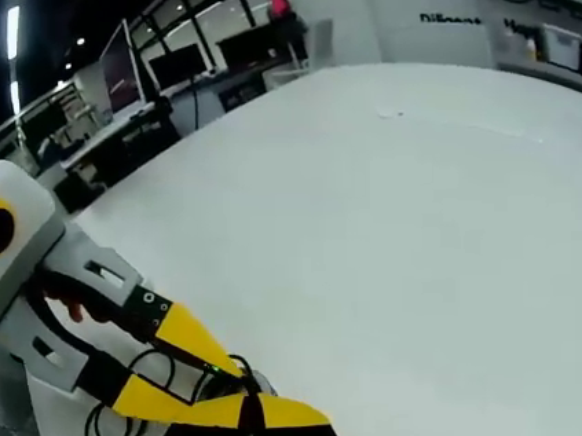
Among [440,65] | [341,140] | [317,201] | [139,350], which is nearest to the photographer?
[139,350]

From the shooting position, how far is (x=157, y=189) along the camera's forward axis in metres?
0.429

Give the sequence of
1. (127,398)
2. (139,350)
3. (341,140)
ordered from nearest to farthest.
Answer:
(127,398), (139,350), (341,140)

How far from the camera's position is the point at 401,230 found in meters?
0.218

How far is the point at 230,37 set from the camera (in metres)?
2.850

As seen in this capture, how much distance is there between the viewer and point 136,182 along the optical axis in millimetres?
498

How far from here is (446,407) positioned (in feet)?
0.349

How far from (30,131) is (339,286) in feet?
12.908

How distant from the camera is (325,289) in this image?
7.49 inches

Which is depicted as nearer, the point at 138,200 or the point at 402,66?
the point at 138,200

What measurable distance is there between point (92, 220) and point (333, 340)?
458 mm

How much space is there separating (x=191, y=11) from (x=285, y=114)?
416.3 centimetres

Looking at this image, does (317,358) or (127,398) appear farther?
(317,358)

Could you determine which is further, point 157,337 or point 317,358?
point 317,358

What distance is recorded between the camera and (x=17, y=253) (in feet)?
0.288

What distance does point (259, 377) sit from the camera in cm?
12.8

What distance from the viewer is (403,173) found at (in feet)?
0.928

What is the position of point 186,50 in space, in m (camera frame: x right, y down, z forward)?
(-0.929, -1.648, 2.335)

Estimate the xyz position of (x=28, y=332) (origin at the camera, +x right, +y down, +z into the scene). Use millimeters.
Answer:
(-126, 53, 90)

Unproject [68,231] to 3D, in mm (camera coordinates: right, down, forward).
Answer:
(-123, 4, 128)

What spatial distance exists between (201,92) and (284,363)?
208.2 centimetres

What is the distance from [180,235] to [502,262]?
0.297 metres

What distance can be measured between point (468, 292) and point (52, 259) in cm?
24.6
